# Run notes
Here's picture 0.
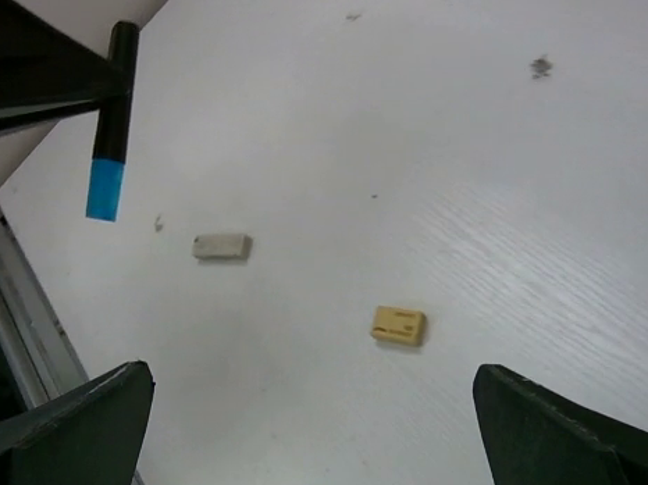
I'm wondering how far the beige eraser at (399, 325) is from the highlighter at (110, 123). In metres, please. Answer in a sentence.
Taking depth into account, the highlighter at (110, 123) and the beige eraser at (399, 325) are 0.212 m apart.

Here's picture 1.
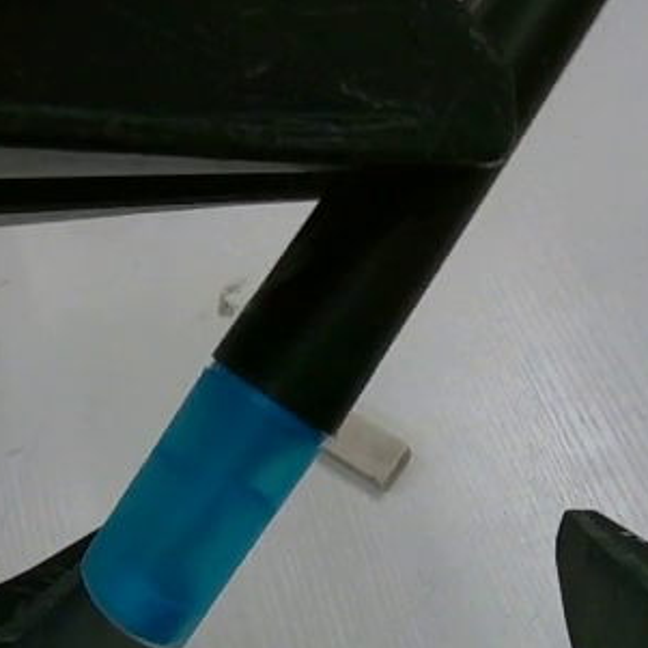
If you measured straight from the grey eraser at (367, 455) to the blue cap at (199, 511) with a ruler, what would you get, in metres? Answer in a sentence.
The direct distance between the grey eraser at (367, 455) and the blue cap at (199, 511) works out to 0.251 m.

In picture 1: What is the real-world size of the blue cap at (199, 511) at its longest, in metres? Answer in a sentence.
The span of the blue cap at (199, 511) along its longest direction is 0.034 m.

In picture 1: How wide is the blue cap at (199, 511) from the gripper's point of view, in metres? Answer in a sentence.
A grasp on the blue cap at (199, 511) requires a jaw opening of about 0.017 m.

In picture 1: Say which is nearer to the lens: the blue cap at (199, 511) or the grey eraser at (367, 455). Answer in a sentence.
Between the grey eraser at (367, 455) and the blue cap at (199, 511), the nearer to the camera turns out to be the blue cap.

